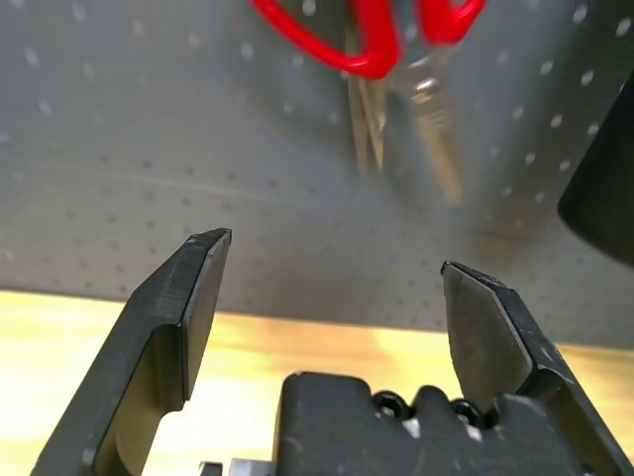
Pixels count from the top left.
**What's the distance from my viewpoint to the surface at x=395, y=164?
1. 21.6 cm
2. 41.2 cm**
1

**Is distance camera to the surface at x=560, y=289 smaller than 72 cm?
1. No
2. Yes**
2

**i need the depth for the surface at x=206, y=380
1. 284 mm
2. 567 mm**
1

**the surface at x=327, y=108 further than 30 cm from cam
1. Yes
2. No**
2

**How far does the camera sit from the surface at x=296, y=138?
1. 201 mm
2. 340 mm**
1

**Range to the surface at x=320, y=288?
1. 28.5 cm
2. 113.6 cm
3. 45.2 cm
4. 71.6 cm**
1

